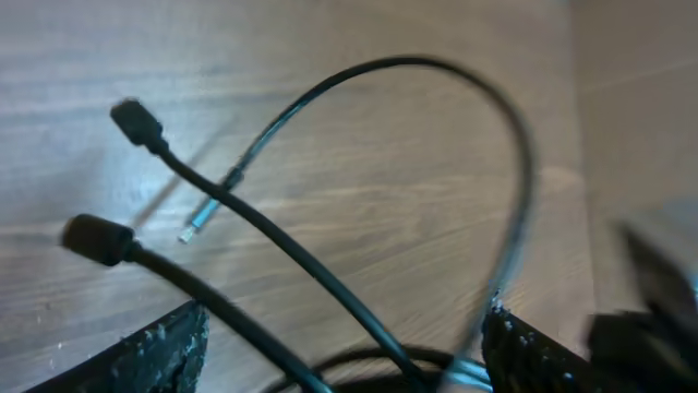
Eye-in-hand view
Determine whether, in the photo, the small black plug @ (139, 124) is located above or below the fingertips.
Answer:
Above.
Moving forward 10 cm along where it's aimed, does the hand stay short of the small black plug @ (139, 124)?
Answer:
Yes.
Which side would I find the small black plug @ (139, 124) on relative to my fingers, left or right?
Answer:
Left.
